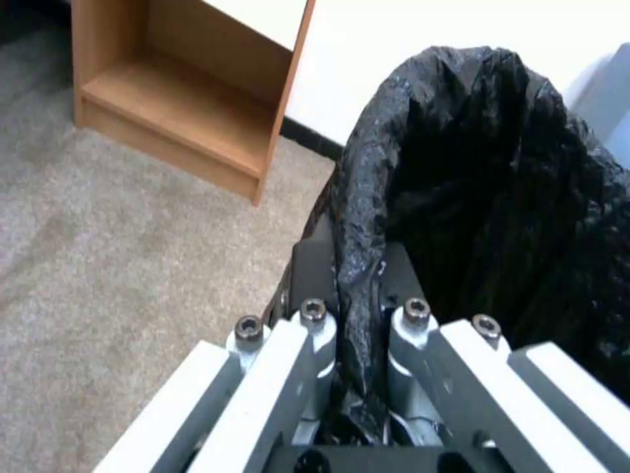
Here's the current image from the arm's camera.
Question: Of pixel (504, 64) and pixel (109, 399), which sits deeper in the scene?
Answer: Pixel (109, 399).

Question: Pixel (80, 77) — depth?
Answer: 60.5 cm.

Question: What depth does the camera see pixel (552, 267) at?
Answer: 20.7 cm.

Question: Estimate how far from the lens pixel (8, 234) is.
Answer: 45.9 cm.

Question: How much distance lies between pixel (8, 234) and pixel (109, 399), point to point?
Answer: 25.7 cm.

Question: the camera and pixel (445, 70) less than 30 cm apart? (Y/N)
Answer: Y.

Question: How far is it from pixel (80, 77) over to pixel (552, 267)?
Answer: 76.7 cm.

